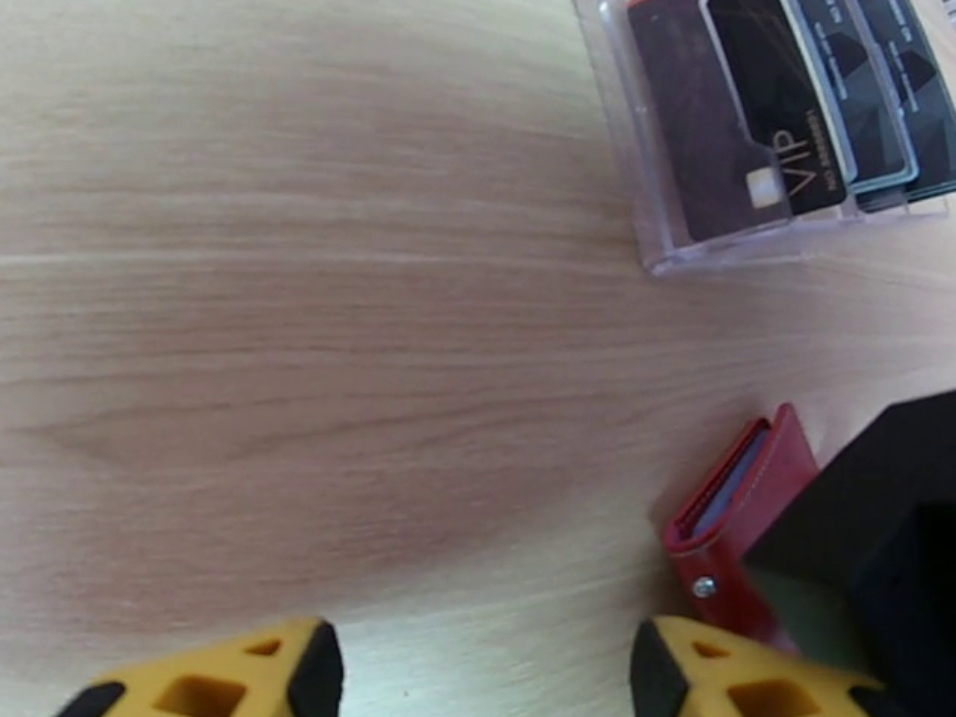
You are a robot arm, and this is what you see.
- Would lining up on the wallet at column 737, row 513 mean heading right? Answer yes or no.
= Yes.
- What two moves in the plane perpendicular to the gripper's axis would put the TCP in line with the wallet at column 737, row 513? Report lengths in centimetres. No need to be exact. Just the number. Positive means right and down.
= (7, 4)
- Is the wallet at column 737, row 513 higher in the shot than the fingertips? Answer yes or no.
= Yes.
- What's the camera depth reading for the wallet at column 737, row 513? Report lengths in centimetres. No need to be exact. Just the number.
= 17
